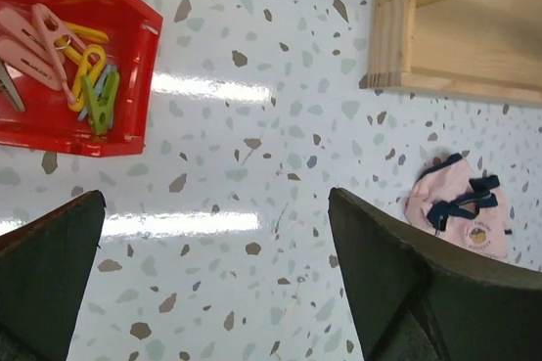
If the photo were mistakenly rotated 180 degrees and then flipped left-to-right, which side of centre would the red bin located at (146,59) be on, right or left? left
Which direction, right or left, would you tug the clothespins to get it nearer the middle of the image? right
